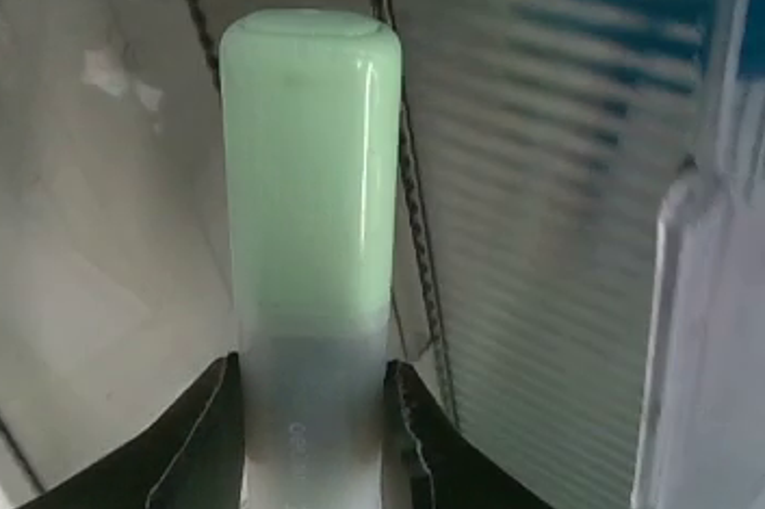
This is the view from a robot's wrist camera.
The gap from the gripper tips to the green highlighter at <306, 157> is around 0.05 metres.
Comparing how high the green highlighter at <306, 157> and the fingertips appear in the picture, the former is higher.
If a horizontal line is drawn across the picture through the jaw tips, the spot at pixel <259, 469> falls below it.
